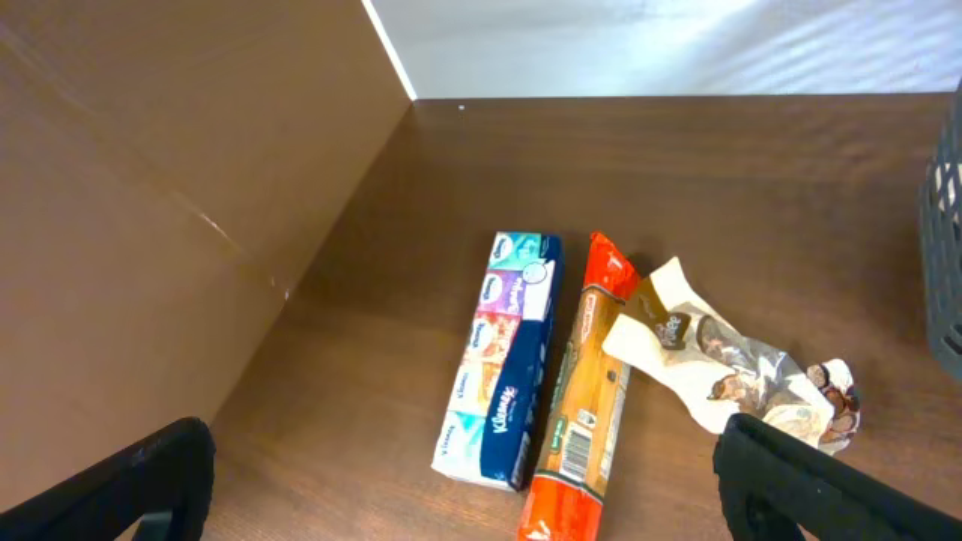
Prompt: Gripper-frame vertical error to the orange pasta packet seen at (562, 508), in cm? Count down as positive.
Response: +26.1

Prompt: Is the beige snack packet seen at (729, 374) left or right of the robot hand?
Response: right

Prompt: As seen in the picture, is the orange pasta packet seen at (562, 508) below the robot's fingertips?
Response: yes

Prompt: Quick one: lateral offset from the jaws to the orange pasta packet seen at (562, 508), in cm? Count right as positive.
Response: +6.3

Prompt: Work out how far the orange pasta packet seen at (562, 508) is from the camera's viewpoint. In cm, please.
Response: 37.9

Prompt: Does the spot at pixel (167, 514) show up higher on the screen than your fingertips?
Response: no

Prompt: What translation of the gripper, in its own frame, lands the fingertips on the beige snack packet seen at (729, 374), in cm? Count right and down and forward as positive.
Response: [+20.9, +18.7, +25.9]

